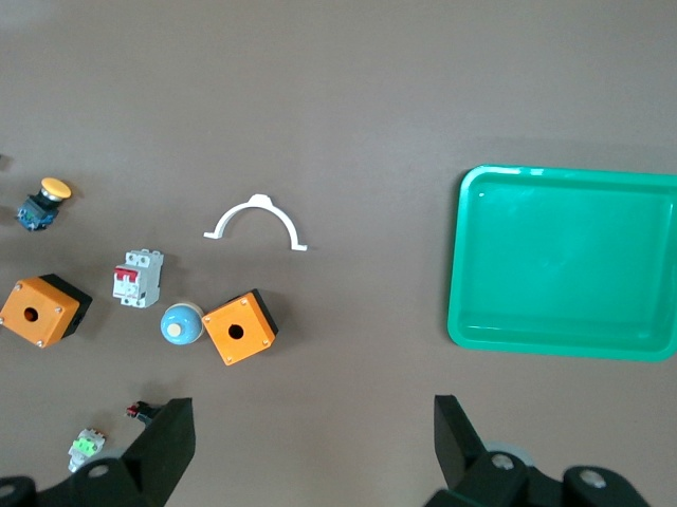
- Quick check: width of the white circuit breaker at (138, 277)? Measure in m. Use a full sentence.
- To grasp the white circuit breaker at (138, 277), the gripper must open about 0.063 m.
